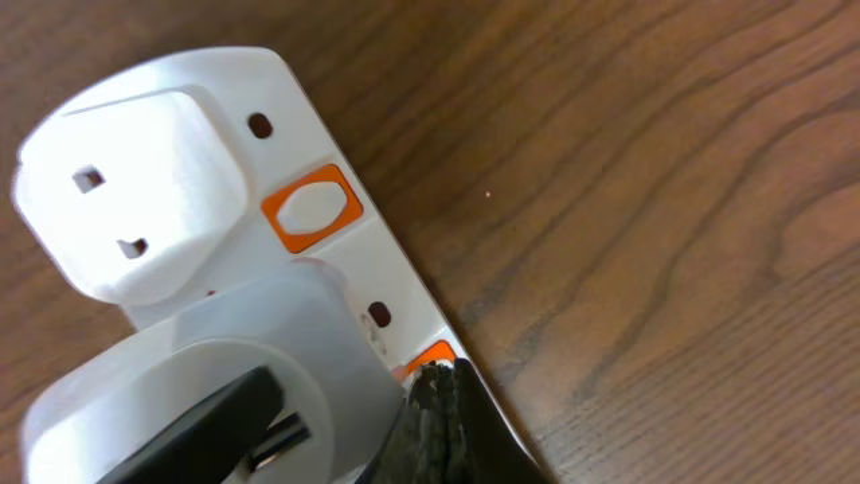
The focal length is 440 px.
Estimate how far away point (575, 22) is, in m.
0.133
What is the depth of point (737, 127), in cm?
13.7
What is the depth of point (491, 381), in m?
0.137
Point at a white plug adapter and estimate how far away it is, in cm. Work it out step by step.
Location: (129, 190)
Edges: (46, 251), (217, 131)
Apparent span = √((217 - 46)² + (251 - 131)²) = 209 px
Physical span ≈ 4.7 cm
Depth = focal length · physical span / apparent span = 440 · 4.7 / 209 = 9.9 cm
